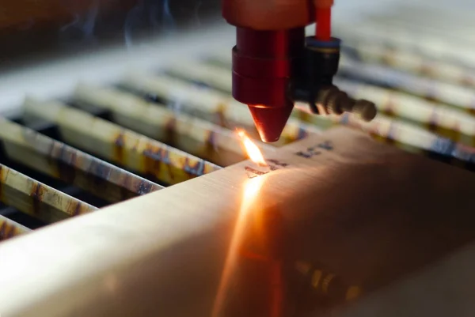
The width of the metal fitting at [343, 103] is 8 millimetres.
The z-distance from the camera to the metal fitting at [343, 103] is 426 millimetres.
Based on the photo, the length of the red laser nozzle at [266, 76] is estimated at 42 millimetres.
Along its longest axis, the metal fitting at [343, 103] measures 24 millimetres.
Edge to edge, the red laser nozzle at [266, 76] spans 22 millimetres.
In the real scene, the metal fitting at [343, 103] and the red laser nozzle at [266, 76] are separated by 31 millimetres, point to point.
